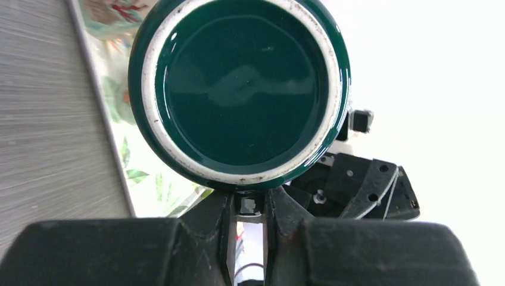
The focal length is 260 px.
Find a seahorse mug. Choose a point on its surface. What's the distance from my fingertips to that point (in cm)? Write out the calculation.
Where the fingertips would meet: at (248, 175), depth: about 14.9 cm
Seahorse mug: at (239, 72), depth: about 10.7 cm
Forward = object depth - fingertip depth = 10.7 - 14.9 = -4.2 cm
Right of the fingertips: about -0.3 cm
Down from the fingertips: about -4.8 cm
Distance = sqrt(forward^2 + right^2 + down^2) = sqrt((-4.2)^2 + (-0.3)^2 + (-4.8)^2) = 6.4 cm
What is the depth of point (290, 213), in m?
0.085
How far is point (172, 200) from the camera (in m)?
0.515
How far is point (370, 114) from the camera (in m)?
0.276
